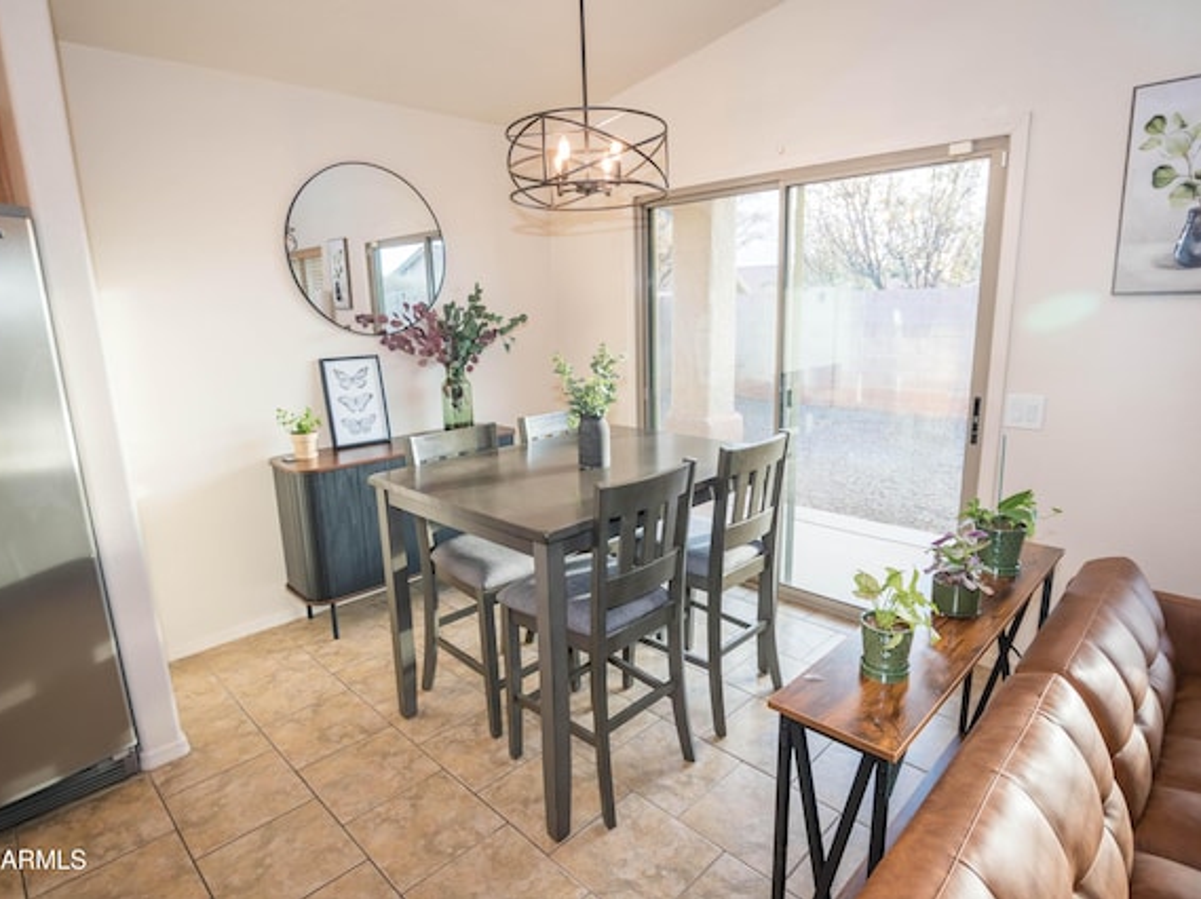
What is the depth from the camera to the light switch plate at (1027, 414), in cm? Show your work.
Opposite edges: (1004, 411), (1045, 411)
Actual size across the view ≈ 16.2 cm
Size in the image = 1045 - 1004 = 41 px
Focal length ≈ 660 px
Depth = focal length * actual size / size in the image = 660 * 16.2 / 41 = 260.8 cm
